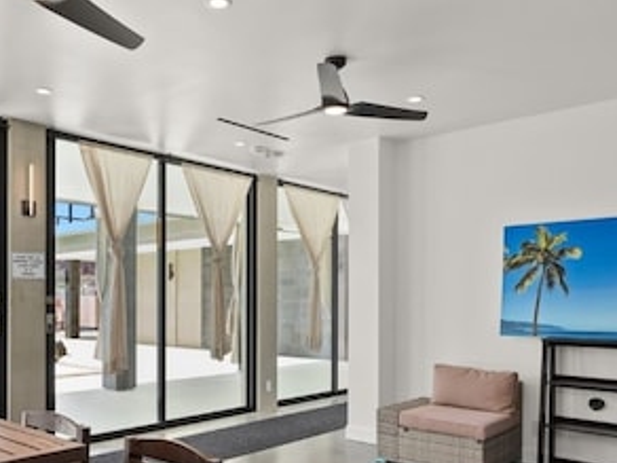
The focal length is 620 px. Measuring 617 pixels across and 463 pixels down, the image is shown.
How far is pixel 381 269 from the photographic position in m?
5.73

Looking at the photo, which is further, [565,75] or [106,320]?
[106,320]

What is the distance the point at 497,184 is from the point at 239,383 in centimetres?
343

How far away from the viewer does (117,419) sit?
5574 mm

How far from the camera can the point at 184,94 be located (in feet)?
14.6

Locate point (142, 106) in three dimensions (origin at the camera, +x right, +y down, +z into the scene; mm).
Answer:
(-1258, -916, 4676)

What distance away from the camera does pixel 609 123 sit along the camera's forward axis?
4.95 metres

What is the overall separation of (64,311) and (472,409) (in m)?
3.59

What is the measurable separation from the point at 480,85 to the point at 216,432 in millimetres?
3834

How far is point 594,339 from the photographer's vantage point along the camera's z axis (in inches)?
182

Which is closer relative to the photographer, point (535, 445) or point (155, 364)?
point (535, 445)

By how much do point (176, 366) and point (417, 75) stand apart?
12.3 ft

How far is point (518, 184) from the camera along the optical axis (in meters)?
5.34

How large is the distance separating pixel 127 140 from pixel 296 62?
7.66 ft

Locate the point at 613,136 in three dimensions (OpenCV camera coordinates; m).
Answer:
(2.22, -0.67, 4.92)

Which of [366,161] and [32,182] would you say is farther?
[366,161]

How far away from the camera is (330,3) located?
3.22 meters

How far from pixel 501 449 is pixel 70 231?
4.01 m

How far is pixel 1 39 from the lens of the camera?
3.43 m

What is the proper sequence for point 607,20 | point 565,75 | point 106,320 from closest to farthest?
point 607,20 → point 565,75 → point 106,320

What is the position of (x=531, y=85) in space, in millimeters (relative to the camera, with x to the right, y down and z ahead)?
(1498, -969, 4561)

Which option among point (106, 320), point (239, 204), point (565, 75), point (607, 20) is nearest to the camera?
point (607, 20)

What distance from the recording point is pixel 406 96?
470cm
